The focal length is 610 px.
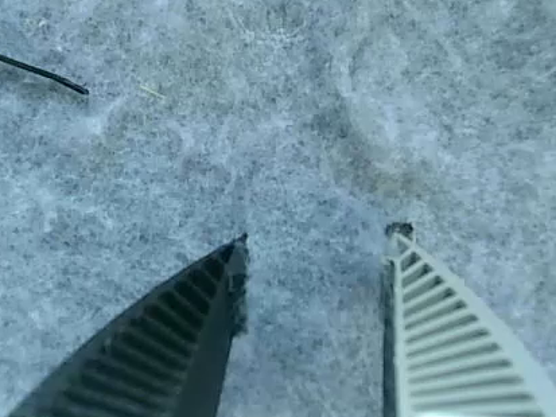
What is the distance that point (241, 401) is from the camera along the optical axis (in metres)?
0.154

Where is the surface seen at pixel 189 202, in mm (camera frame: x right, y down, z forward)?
(-23, -2, 156)

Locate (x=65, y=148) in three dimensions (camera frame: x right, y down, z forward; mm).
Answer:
(-55, -15, 156)

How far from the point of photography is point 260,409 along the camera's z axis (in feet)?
0.505

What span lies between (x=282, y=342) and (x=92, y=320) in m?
0.049

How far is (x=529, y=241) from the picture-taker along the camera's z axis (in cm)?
14.9

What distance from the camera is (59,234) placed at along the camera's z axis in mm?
158

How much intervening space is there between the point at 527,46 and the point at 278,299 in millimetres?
87

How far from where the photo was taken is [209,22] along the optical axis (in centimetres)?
15.5

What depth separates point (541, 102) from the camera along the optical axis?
0.486 ft

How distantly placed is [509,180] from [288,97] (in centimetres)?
5.8

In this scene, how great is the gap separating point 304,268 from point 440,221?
3.6 centimetres

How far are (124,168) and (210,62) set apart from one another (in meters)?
0.036

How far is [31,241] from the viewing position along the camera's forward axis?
6.24 inches

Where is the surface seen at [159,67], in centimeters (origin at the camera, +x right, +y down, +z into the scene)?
(-3.1, -3.7, 15.6)

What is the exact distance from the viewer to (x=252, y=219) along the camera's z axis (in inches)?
6.10

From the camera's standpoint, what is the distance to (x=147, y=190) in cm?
15.7

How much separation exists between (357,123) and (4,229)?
96 mm
